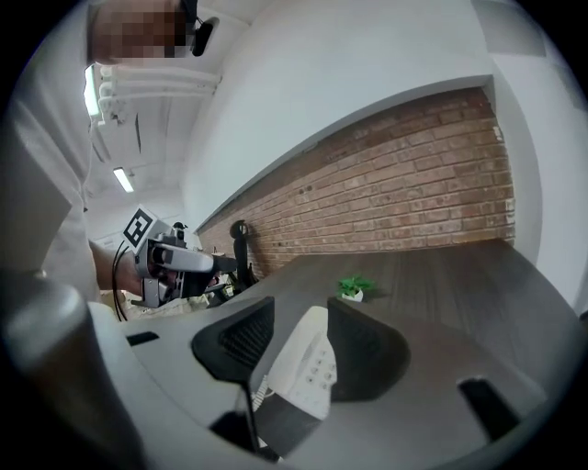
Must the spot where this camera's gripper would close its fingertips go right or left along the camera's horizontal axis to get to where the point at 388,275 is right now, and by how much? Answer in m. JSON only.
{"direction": "right", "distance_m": 0.346}

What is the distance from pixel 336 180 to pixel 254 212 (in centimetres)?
88.3

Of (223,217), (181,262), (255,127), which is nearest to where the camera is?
(181,262)

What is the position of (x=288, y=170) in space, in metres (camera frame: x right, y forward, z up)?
(-0.069, 0.925, 0.431)

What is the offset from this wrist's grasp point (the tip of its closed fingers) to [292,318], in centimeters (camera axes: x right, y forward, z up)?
(-1.0, 30.1, -22.8)

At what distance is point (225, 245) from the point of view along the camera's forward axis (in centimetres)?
223.0

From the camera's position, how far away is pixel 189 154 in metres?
2.14

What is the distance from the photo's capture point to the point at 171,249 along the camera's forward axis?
0.495 ft

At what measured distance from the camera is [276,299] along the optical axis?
541mm

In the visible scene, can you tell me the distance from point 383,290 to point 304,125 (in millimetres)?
803

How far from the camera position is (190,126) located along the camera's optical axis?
176.1 cm

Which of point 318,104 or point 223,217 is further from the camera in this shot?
point 223,217

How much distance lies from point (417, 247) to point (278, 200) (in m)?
0.95

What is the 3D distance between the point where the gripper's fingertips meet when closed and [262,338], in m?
0.04

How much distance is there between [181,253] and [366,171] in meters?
0.76

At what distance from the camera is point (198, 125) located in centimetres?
155.6

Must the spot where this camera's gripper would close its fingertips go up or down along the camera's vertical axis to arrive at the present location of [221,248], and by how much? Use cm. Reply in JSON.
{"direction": "down", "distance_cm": 26.5}

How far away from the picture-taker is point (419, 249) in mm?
530

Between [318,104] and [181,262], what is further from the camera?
[318,104]

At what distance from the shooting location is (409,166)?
19.08 inches

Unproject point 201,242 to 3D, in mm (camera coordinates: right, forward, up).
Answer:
(-2909, 3702, -340)

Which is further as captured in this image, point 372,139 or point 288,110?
point 288,110

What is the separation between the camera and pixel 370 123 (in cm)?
52.0

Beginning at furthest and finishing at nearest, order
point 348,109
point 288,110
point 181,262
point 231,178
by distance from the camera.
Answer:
point 231,178 → point 288,110 → point 348,109 → point 181,262

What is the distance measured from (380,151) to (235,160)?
110.8 cm

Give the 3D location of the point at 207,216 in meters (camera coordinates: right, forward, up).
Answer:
(-1.495, 2.045, 0.255)

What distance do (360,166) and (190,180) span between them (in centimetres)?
324.5
